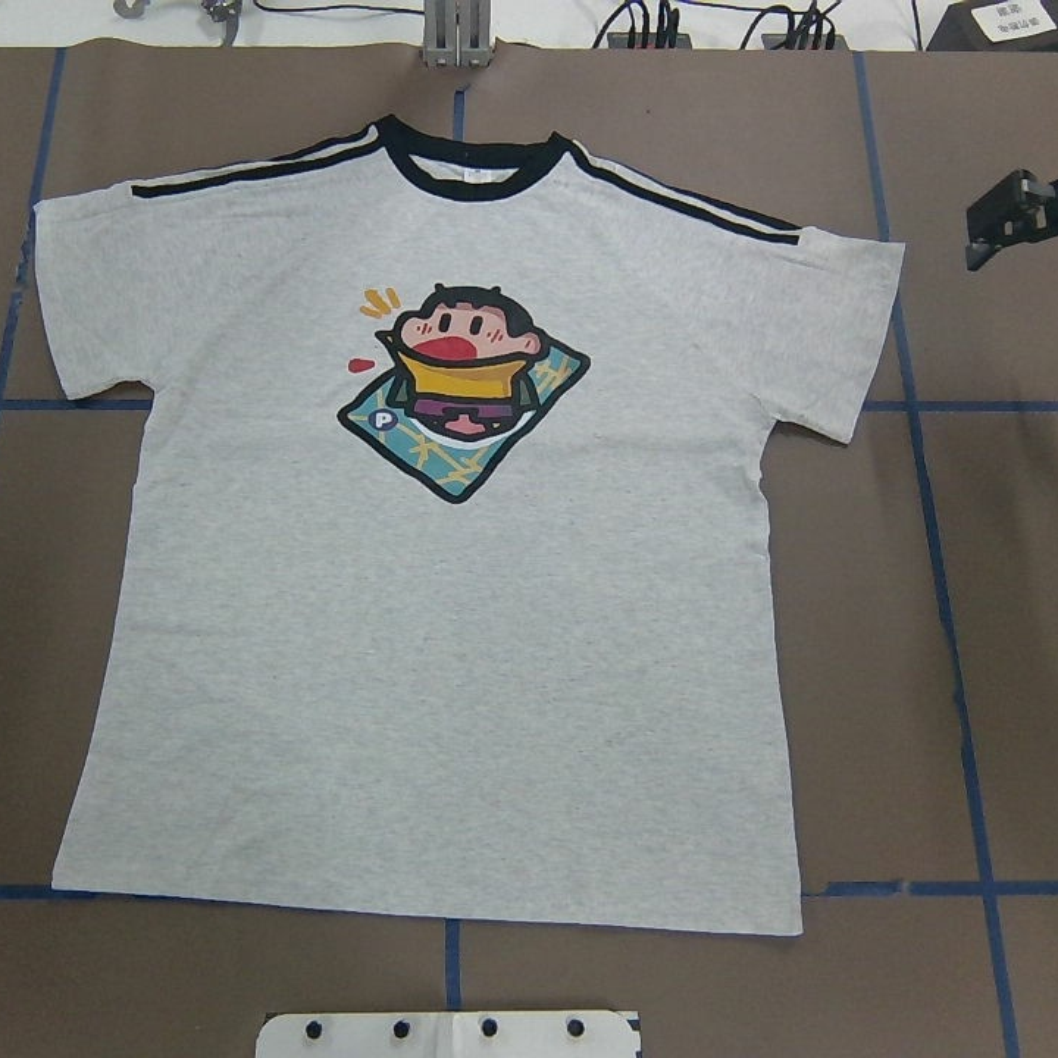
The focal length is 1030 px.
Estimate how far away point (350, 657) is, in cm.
81.7
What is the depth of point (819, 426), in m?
0.891
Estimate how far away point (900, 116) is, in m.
1.021
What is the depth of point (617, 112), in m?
1.020
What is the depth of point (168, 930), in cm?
74.4
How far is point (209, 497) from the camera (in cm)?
86.4
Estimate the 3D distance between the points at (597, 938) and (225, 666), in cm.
35.0
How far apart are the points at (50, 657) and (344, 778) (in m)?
0.256
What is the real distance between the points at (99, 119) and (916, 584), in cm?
86.2
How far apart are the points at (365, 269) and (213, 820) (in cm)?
49.6
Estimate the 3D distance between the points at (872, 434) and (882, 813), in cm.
32.1
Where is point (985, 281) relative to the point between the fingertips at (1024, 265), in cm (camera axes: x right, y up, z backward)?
2.6, 1.6, -11.9
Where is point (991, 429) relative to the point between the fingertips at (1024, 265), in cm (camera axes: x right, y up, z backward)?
0.6, -12.6, -6.7
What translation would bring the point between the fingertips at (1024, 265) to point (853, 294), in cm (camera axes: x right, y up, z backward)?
-9.7, 0.2, -11.5
